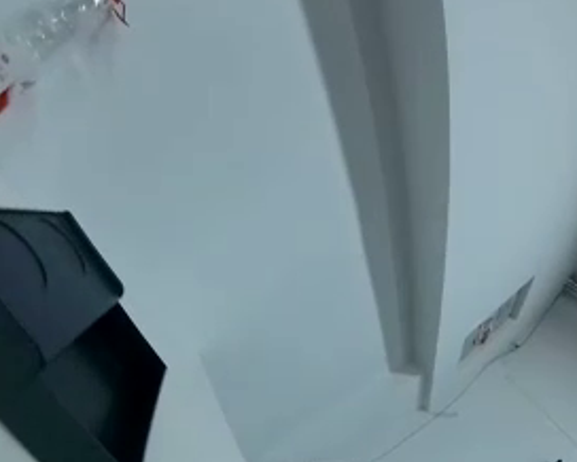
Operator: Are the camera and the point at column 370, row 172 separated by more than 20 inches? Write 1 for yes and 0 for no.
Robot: 1
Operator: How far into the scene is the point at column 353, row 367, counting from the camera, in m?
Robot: 1.232 metres.
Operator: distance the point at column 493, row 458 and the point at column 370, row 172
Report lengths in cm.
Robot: 206.1 centimetres.
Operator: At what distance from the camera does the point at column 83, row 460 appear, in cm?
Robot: 17.9 centimetres.
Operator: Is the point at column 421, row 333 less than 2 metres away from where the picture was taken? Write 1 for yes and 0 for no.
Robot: 1
